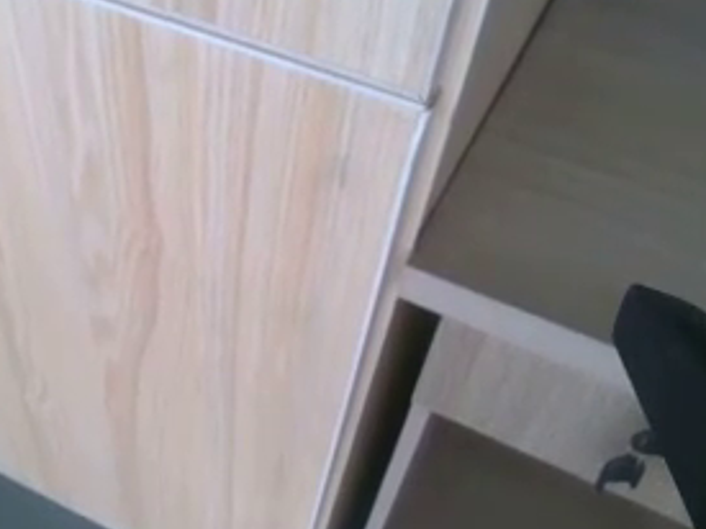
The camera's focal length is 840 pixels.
I'd like the distance from the camera to the spot at x=645, y=116.
(1) 53.7 in
(2) 24.4 in
(3) 11.1 in
(4) 5.1 in
(2)
Depth estimate for the spot at x=152, y=6, please.
(1) 17.3 in
(2) 8.7 in
(3) 4.3 in
(1)
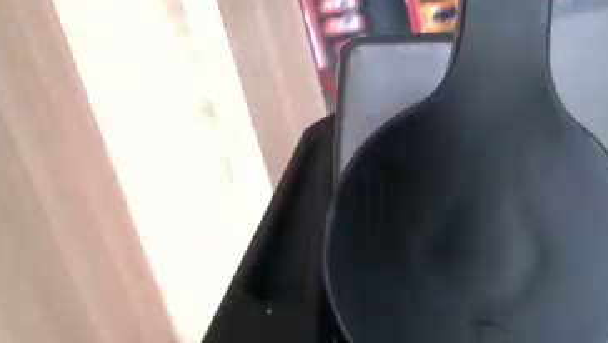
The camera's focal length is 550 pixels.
I'd like the distance from the camera to the spot at x=59, y=338.
(1) 23.3 in
(2) 50.2 in
(1)
Depth estimate for the spot at x=127, y=57, please.
(1) 34.7 in
(2) 49.2 in
(3) 69.9 in
(4) 24.5 in
(4)
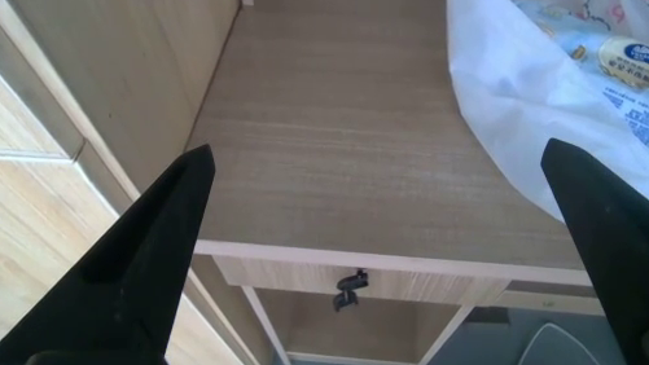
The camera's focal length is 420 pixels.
I'd like the distance from the camera to the spot at x=139, y=309.
(1) 5.0 in
(2) 3.5 in
(2)
Depth estimate for the spot at x=415, y=179, please.
(1) 15.3 in
(2) 9.8 in
(1)
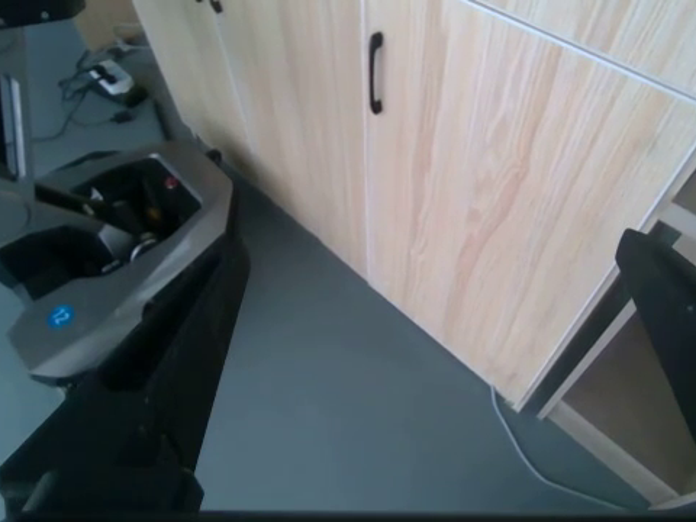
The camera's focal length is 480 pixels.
I'd like the distance from the camera to the spot at x=537, y=239.
(1) 25.6 in
(2) 17.9 in
(1)
Depth estimate for the spot at x=503, y=324, please.
(1) 63.8 in
(2) 32.6 in
(2)
